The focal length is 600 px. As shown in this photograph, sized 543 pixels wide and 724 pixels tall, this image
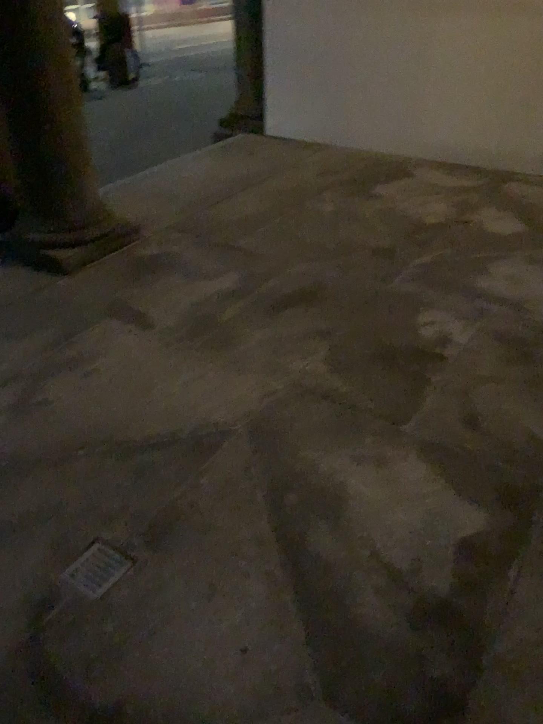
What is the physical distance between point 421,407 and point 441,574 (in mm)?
722

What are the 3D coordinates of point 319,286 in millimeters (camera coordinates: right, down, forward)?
(251, -349, 3053)

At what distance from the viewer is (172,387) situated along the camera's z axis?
7.72ft

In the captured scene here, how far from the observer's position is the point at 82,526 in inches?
70.3

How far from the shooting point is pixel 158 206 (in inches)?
161

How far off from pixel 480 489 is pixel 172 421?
3.53 ft

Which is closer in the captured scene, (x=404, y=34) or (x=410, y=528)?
(x=410, y=528)

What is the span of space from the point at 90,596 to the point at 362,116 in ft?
14.5

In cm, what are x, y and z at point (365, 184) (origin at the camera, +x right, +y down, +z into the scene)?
(69, -124, 436)

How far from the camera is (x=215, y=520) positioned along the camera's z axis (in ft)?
5.89

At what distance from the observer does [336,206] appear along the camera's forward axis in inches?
157

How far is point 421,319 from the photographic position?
2756 mm

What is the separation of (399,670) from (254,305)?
5.98ft

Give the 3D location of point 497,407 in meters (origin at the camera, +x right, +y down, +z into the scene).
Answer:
(0.84, 0.20, 2.21)

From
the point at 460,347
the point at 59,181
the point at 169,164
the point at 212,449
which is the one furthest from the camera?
the point at 169,164

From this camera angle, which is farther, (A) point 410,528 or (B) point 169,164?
(B) point 169,164

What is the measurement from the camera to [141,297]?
2982 millimetres

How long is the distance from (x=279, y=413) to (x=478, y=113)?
334 centimetres

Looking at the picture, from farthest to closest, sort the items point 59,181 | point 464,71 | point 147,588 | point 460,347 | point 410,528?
point 464,71
point 59,181
point 460,347
point 410,528
point 147,588

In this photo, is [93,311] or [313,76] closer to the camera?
[93,311]

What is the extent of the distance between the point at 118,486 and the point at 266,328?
1.07 meters

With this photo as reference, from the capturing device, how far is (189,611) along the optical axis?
154 centimetres

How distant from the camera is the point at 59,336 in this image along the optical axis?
2682mm
